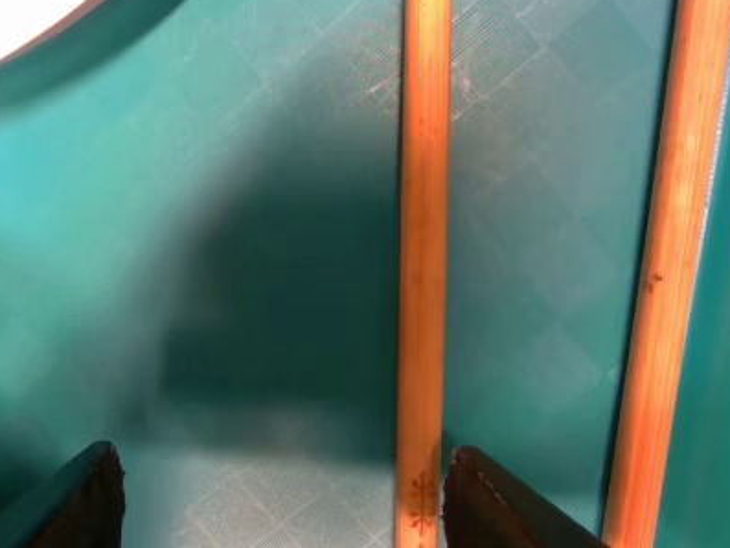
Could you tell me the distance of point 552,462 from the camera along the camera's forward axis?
111 mm

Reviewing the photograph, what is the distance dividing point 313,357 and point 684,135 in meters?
0.070

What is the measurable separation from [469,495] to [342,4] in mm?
79

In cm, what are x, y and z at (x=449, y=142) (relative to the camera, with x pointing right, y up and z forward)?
(1.4, 2.2, 10.1)

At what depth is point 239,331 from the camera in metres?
0.106

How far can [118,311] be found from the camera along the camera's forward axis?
10.5 centimetres

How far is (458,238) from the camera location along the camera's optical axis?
0.105 m

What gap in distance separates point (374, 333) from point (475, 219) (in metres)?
0.026

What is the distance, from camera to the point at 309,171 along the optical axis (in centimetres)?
10.2

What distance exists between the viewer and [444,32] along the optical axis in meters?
0.097

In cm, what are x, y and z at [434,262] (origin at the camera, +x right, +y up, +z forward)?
(1.1, 0.2, 10.2)

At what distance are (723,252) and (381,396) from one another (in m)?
0.060

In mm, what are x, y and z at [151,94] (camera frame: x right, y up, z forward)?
(-37, 31, 100)

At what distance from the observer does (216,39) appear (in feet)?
0.323

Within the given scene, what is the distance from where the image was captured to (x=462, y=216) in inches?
4.10

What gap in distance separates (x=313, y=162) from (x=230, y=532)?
71 millimetres

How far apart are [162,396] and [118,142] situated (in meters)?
0.047

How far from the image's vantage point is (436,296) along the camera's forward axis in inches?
4.06
